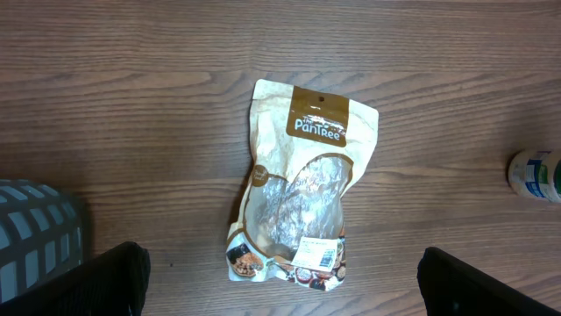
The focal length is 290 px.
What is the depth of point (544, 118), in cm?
39.8
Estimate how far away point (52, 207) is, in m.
0.25
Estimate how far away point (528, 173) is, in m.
0.36
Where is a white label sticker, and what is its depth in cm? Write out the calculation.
Position in the image: (316, 254)
Edges: (312, 269), (316, 238)
Span in the image = √((316 − 312)² + (269 − 238)²) = 31 px
Physical span ≈ 3.5 cm
Depth = focal length × physical span / span in the image = 290 × 3.5 / 31 = 32.7 cm
